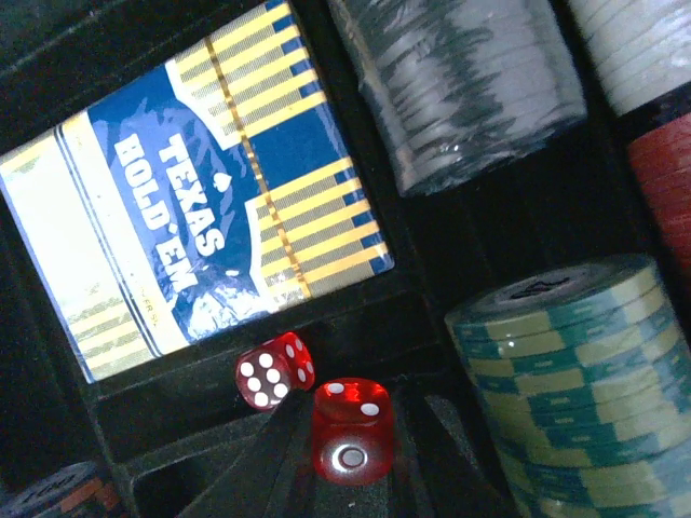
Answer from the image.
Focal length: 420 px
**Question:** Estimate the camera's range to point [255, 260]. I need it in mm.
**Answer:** 99 mm

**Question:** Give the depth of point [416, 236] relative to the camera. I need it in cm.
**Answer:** 9.4 cm

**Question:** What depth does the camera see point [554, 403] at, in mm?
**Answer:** 70 mm

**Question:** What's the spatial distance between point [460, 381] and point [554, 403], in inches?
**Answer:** 1.0 in

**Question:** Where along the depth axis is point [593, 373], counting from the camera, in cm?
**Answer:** 6.7 cm

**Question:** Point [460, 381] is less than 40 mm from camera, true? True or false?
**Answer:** false

